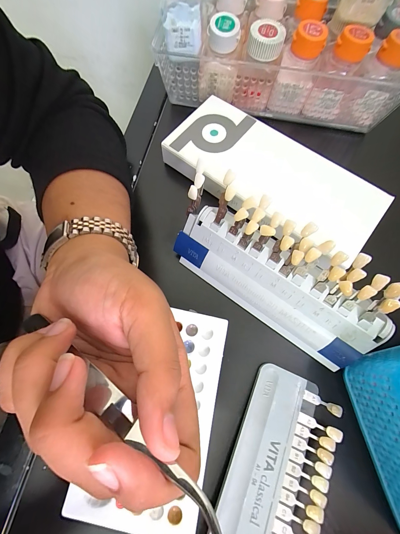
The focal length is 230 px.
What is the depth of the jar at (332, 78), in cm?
24.4
